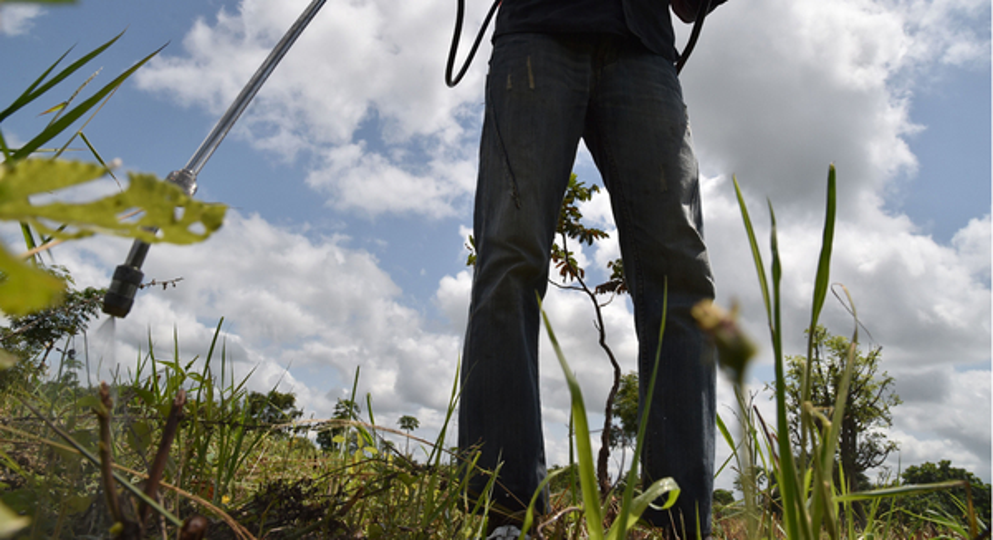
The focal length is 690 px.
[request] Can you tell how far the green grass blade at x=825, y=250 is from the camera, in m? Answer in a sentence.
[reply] The distance from the camera to the green grass blade at x=825, y=250 is 0.529 m.
